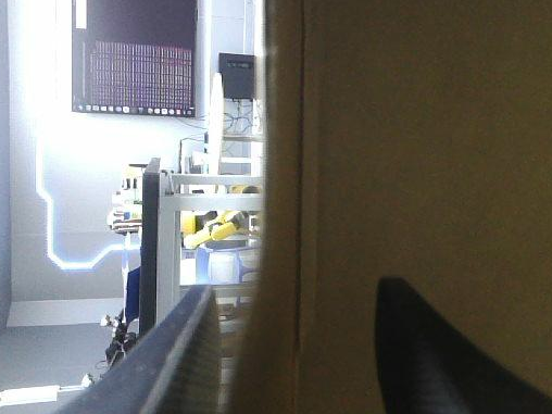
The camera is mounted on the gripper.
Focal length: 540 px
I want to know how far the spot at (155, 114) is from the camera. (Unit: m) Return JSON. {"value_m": 6.278}
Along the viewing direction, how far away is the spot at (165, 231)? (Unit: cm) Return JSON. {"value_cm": 185.9}
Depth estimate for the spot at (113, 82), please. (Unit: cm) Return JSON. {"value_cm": 613.6}
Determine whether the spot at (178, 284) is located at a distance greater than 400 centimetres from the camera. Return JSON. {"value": false}
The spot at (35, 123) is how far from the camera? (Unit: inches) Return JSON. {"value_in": 243.2}
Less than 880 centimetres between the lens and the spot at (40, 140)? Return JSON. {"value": true}
